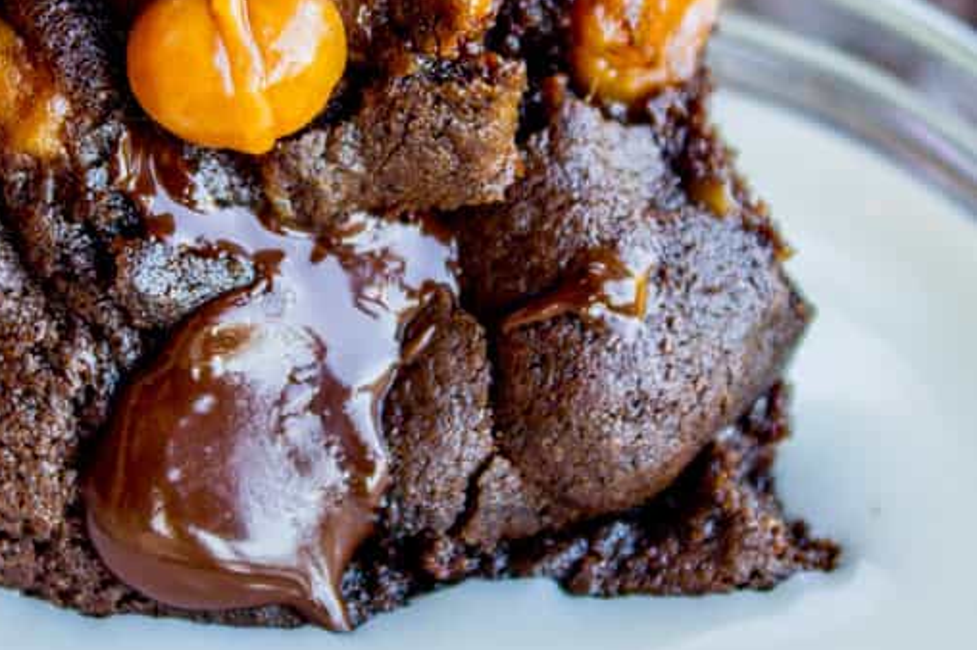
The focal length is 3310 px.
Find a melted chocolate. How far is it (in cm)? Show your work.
Position in the image: (260, 408)
Opposite edges: (202, 608), (306, 235)
Size in pixels = sqrt((306 - 202)^2 + (608 - 235)^2) = 387 px
True size: about 2.0 cm
Depth = focal length * true size / size in pixels = 3310 * 2.0 / 387 = 17.1 cm
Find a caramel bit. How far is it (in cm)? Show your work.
Position in the image: (237, 56)
Opposite edges: (127, 70), (347, 43)
Size in pixels = sqrt((347 - 127)^2 + (70 - 43)^2) = 222 px
True size: about 1.1 cm
Depth = focal length * true size / size in pixels = 3310 * 1.1 / 222 = 16.4 cm
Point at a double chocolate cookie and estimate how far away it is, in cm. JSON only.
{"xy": [247, 58], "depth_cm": 16.4}
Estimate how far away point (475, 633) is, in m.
0.181
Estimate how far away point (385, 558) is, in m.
0.180
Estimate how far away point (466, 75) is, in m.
0.171
